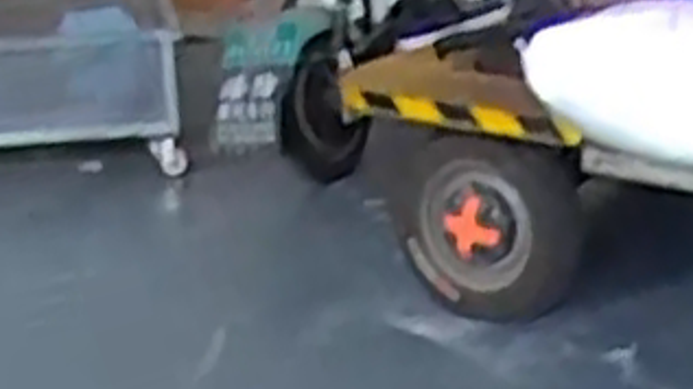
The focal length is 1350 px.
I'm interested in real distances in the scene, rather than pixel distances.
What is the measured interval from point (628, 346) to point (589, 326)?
0.291ft

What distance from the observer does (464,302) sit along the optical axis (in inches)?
98.95

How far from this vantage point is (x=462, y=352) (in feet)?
7.96

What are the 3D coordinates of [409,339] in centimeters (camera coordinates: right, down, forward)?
(11.8, 26.9, 248.8)

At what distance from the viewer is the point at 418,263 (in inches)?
101.56

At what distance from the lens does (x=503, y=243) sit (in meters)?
2.43

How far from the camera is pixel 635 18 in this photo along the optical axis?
1848mm

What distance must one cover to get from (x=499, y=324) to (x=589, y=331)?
17.2 centimetres

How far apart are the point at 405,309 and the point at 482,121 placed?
0.51 metres

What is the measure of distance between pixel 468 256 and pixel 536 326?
6.98 inches

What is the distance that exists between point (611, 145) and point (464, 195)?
68.8 cm

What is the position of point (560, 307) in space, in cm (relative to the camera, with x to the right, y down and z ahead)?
(39.5, 20.7, 246.4)

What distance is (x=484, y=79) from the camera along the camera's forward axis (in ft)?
8.96

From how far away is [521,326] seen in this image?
242.8 centimetres

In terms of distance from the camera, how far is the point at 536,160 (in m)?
2.29

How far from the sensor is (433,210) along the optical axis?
257.7 cm

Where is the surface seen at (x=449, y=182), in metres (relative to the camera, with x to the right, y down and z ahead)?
(0.194, -0.022, 2.533)
